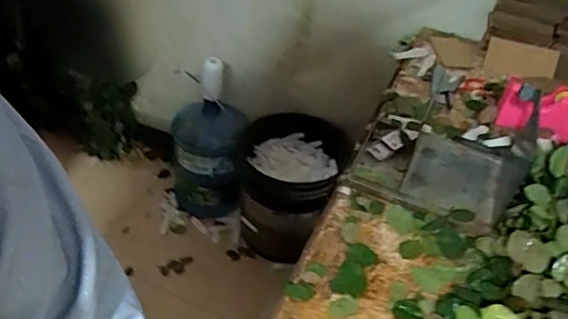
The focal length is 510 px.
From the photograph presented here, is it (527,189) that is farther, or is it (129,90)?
(129,90)

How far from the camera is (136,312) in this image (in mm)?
373

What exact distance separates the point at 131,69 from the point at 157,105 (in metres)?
0.166

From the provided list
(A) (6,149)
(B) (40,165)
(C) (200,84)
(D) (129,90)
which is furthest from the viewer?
(D) (129,90)

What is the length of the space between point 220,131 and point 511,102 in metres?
0.913

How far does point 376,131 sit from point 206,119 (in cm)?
81.8

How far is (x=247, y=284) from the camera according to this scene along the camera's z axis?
5.319 ft

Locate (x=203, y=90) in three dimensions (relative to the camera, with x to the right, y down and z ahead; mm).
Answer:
(-240, -206, 1534)

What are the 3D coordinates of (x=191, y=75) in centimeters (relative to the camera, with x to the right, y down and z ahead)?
(-27.9, -25.5, 155.5)

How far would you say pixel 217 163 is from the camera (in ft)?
5.282

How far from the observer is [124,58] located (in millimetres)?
1819

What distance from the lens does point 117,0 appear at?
173.6 cm

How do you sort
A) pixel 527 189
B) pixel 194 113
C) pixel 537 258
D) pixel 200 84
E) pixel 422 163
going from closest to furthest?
pixel 537 258 → pixel 527 189 → pixel 422 163 → pixel 200 84 → pixel 194 113

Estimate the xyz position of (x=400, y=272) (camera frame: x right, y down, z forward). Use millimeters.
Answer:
(177, 171, 777)

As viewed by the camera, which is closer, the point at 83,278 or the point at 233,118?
the point at 83,278

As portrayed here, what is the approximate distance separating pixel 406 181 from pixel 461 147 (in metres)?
0.169

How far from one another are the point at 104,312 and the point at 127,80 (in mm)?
1608

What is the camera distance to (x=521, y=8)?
130.9 centimetres

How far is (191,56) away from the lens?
157.2 centimetres

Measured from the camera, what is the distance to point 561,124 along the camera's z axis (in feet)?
3.525

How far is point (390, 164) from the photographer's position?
3.037 feet

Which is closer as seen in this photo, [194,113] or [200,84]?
[200,84]

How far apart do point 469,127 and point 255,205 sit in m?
0.725
